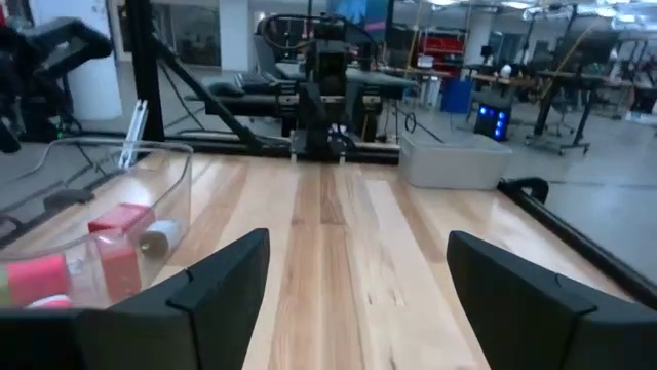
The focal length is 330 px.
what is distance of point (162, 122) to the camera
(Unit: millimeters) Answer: 723 millimeters.
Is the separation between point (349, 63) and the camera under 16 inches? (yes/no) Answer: No.
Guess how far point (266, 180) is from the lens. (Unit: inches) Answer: 24.5 inches.
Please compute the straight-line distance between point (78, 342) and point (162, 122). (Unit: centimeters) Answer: 78.1 centimeters.
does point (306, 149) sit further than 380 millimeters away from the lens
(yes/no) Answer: Yes.
